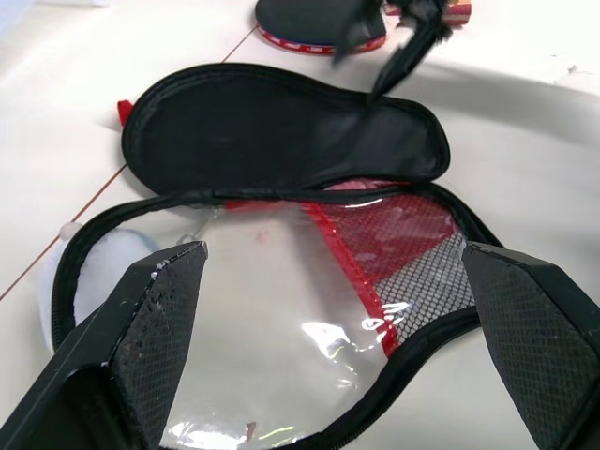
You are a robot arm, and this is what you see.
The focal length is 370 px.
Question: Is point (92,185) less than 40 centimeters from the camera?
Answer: yes

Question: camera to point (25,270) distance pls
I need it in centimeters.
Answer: 24 centimeters

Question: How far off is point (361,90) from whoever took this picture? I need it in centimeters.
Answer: 36 centimeters

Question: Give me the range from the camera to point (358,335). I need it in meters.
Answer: 0.23 meters

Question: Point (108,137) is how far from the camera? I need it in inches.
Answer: 12 inches

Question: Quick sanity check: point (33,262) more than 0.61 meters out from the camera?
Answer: no

